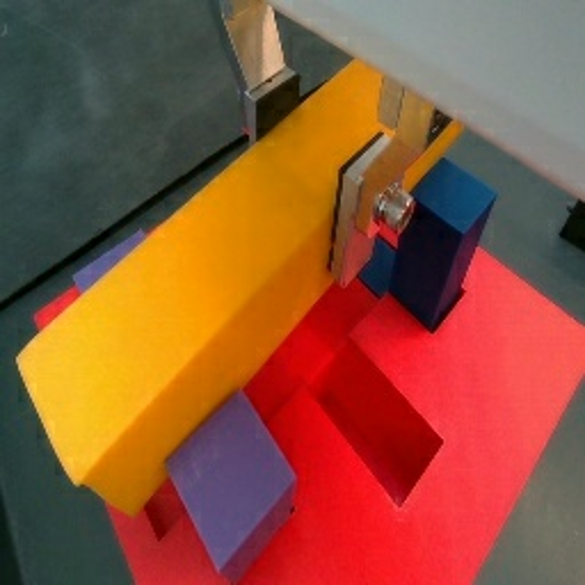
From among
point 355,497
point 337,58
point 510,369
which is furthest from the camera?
point 337,58

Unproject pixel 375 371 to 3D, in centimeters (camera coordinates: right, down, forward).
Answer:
(4.8, 3.1, 19.2)

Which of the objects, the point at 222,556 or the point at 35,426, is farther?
the point at 35,426

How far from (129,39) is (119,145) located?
0.244 feet

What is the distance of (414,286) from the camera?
19.3 centimetres

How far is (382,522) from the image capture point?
6.05 inches

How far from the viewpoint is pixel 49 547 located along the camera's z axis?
8.00 inches

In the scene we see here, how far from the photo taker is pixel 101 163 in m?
0.32

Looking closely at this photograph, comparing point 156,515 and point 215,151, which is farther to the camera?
point 215,151

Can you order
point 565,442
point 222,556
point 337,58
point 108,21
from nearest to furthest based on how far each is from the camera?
point 222,556 < point 565,442 < point 108,21 < point 337,58

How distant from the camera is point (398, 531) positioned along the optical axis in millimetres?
152

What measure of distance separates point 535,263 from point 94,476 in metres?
0.32

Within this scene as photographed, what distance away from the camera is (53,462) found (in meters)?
0.23

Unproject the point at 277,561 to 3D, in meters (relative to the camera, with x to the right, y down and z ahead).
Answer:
(-0.003, 0.083, 0.148)

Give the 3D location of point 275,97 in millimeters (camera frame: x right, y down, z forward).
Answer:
(-4, -54, 129)

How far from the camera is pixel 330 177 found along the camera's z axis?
123 mm

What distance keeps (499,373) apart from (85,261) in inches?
12.64

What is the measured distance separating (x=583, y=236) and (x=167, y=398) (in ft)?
1.10

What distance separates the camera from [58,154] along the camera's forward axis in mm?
303

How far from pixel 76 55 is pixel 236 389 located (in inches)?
12.05

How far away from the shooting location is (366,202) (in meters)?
0.11

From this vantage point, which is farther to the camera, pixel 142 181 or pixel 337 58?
pixel 337 58

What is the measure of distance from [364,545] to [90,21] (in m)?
0.37
